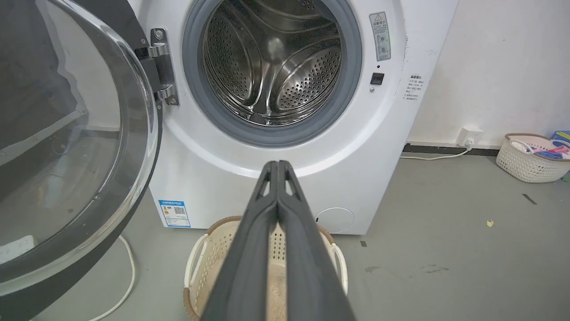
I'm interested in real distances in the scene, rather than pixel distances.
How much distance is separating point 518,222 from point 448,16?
2.857ft

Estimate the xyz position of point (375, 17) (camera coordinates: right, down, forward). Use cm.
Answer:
(16.1, -23.8, 36.4)

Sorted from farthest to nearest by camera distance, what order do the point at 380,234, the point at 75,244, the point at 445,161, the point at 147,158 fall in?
the point at 445,161, the point at 380,234, the point at 147,158, the point at 75,244

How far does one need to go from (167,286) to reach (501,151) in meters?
1.522

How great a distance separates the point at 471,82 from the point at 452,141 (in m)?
0.304

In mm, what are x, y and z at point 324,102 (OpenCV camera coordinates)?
(92, -115, 472)

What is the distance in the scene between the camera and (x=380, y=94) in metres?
0.437

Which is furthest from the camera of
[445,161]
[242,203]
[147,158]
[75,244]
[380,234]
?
[445,161]

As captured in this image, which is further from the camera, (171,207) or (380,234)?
(380,234)

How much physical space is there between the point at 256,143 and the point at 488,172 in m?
1.180

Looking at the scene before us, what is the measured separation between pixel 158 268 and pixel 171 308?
117 mm

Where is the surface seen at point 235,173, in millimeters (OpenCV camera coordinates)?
(-113, 43, 526)

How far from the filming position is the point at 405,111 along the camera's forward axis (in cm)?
43.5

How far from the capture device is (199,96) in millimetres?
444

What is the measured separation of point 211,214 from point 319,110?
403mm

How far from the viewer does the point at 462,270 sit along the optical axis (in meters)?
0.600

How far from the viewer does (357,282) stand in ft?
1.859

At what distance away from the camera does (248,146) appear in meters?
0.507

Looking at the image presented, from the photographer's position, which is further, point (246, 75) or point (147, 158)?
point (246, 75)

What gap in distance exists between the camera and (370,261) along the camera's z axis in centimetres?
61.7

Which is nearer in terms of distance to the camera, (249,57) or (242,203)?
(242,203)

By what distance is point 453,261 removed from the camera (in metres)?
0.625

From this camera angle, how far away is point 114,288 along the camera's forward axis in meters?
0.519
